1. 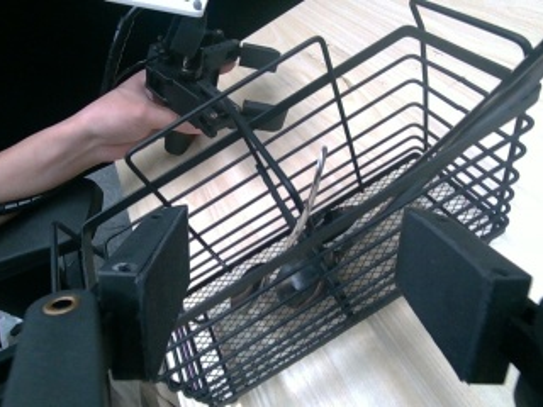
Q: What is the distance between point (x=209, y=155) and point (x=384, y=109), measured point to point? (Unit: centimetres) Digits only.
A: 20.7
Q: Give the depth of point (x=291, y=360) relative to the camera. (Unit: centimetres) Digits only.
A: 21.1
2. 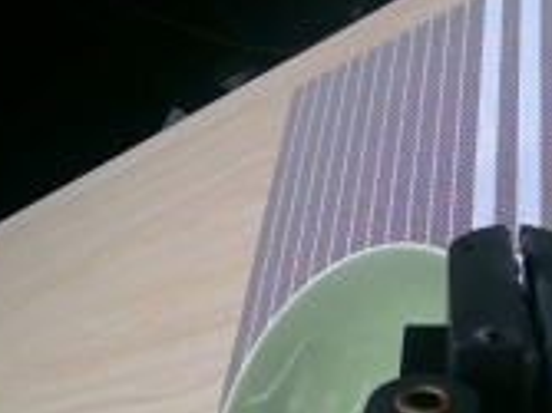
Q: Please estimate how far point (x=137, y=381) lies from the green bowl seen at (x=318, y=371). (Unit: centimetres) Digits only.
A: 21.6
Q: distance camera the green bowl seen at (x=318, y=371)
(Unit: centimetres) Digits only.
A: 26.3
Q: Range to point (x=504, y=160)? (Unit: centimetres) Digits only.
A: 31.2
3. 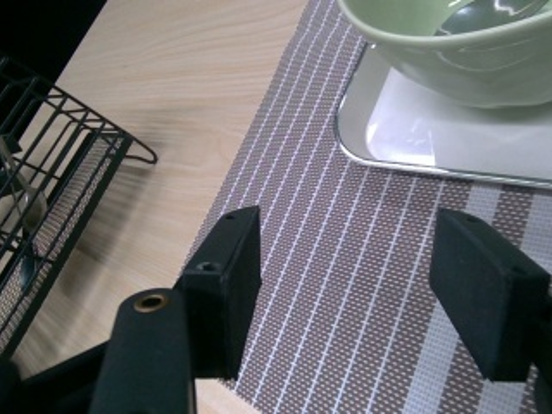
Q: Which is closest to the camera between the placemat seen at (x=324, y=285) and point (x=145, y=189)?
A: placemat seen at (x=324, y=285)
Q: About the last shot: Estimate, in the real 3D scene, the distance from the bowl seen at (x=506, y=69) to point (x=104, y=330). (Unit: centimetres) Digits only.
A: 26.7
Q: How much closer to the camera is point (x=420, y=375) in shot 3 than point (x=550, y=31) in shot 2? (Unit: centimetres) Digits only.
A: 19.9
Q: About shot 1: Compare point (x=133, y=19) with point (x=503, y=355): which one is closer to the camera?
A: point (x=503, y=355)
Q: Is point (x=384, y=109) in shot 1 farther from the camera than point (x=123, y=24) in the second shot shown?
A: no
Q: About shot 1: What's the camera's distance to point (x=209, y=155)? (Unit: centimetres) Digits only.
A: 18.9
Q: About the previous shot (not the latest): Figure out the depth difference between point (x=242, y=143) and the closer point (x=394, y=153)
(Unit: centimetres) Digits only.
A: 12.6
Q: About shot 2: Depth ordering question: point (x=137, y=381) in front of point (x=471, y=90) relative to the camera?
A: no
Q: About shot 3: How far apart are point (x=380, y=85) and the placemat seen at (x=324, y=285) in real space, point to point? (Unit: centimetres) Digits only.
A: 10.7
